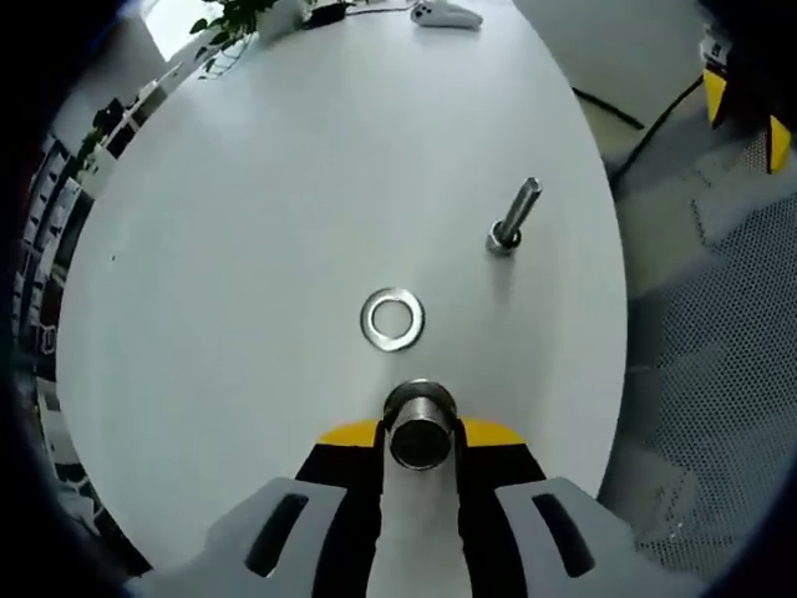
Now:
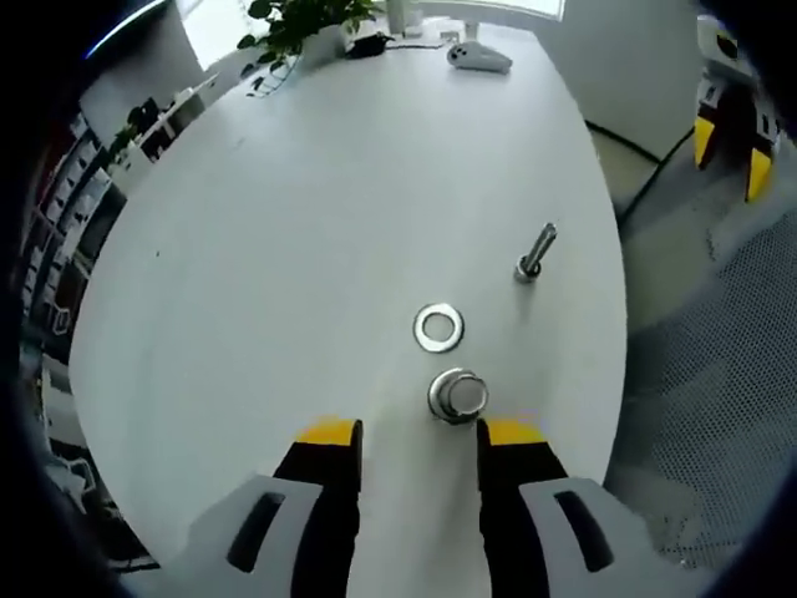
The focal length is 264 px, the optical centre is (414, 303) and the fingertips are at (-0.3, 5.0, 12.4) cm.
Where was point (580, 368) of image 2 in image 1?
[576, 355]
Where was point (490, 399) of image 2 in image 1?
[459, 403]
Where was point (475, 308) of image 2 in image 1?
[439, 289]
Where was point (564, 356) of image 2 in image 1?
[556, 344]
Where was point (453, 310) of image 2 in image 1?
[411, 296]
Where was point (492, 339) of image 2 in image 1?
[463, 326]
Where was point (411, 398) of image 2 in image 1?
[366, 407]
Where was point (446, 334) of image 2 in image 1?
[402, 327]
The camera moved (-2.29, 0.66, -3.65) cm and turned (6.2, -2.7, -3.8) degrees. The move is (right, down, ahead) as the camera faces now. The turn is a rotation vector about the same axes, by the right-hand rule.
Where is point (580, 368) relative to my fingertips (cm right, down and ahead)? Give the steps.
In image 1: (576, 355)
Lens distortion: large, but it mostly cancels out here
Without the rotation = (576, 355) rotated by (-6.2, 2.7, 3.8) degrees = (594, 399)
Disparity in y = 399 - 368 = 31 px
Pixels from centre = 399 - 303 = 96 px
Depth = (focal length * move down - pixels from centre * move ahead) / disparity = (264 * 0.66 - 96 * (-3.65)) / 31 = (174.24 - (-350.4)) / 31 = 524.64 / 31 = 16.9 cm
Right of the camera ≈ 12.8 cm
Down from the camera ≈ 4.9 cm
From the fingertips = (right, down, depth) - fingertips = (12.8, 4.9, 16.9) - (-0.3, 5.0, 12.4) = (13.1, -0.1, 4.5) cm
Would closing now pinch that exact spot? no
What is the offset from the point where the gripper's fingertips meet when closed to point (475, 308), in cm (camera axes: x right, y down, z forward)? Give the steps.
In image 1: (439, 289)
Lens distortion: small
Without the rotation = (439, 289) rotated by (-6.2, 2.7, 3.8) degrees = (452, 320)
Disparity in x = 452 - 475 = -23 px
Pixels from centre = 452 - 414 = 38 px
Depth = (focal length * move right - pixels from centre * move ahead) / disparity = (264 * (-2.29) - 38 * (-3.65)) / (-23) = (-604.56 - (-138.7)) / (-23) = -465.86 / (-23) = 20.3 cm
Right of the camera = (x - centre x) * depth / focal length = (475 - 414) * 20.3 / 264 = 4.7 cm
Down from the camera = (y - centre y) * depth / focal length = (308 - 303) * 20.3 / 264 = 0.4 cm
From the fingertips = (right, down, depth) - fingertips = (4.7, 0.4, 20.3) - (-0.3, 5.0, 12.4) = (5.0, -4.6, 7.9) cm
Would closing now pinch that exact spot? no
